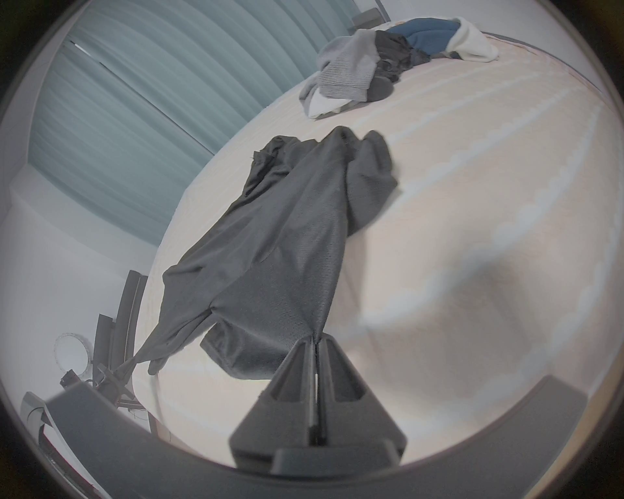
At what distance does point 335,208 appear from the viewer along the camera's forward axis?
0.133 meters

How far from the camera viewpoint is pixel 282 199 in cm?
19.9

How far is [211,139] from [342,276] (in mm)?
1672

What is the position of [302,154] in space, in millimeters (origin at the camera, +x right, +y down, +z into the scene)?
(-14, -139, 228)

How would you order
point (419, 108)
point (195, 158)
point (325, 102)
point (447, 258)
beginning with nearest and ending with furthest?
1. point (447, 258)
2. point (419, 108)
3. point (325, 102)
4. point (195, 158)

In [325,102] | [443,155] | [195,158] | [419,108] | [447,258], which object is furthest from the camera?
[195,158]

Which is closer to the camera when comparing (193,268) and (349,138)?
(349,138)

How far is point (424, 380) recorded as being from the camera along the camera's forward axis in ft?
0.232

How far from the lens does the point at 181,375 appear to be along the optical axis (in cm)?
20.0

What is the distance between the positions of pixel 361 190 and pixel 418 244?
2.46 inches

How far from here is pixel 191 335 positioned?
0.671 feet

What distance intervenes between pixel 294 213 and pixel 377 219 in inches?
3.18

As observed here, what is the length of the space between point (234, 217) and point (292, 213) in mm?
157

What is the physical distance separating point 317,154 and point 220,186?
395 mm

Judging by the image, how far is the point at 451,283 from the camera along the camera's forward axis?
8.5cm

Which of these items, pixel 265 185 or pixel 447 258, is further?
pixel 265 185

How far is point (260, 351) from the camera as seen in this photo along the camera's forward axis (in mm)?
131

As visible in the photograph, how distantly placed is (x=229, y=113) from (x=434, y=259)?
5.337 feet

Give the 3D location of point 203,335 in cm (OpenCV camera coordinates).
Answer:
(-14.9, 11.9, 19.3)

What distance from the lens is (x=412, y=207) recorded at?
0.396ft

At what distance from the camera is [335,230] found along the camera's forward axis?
0.128m

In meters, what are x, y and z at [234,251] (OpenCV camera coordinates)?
(-0.105, 0.003, 0.217)
